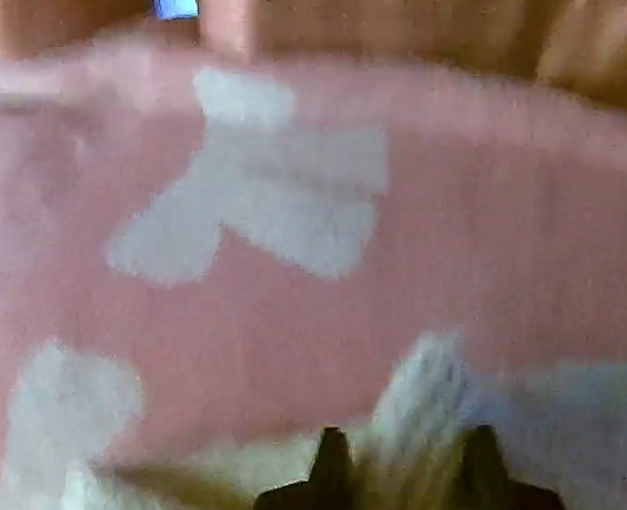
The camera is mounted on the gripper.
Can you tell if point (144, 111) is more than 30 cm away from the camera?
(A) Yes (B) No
B
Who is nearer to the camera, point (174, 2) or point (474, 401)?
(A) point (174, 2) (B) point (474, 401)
B
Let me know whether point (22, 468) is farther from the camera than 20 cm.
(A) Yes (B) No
B
